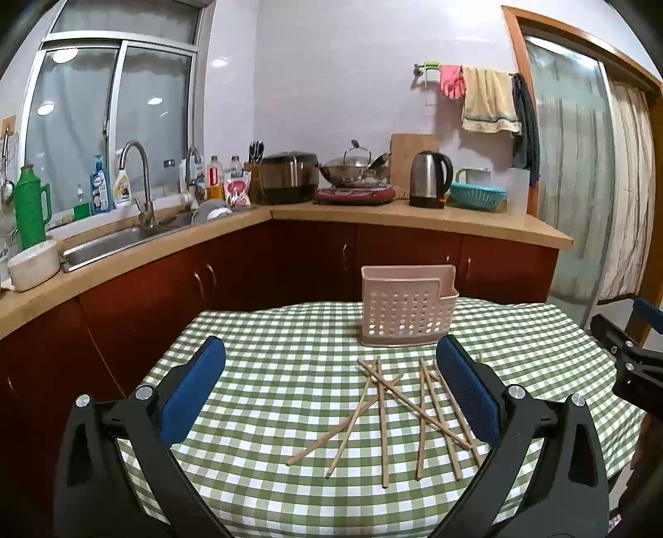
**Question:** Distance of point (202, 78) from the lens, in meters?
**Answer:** 1.064 m

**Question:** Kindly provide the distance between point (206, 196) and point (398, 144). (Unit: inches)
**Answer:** 39.9 in

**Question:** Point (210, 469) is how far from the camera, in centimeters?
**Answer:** 21.8 cm

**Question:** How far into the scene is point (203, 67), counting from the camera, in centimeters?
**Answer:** 103.3 cm

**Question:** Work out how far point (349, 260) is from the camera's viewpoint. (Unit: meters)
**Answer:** 0.927 m

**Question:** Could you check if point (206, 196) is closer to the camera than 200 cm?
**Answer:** yep

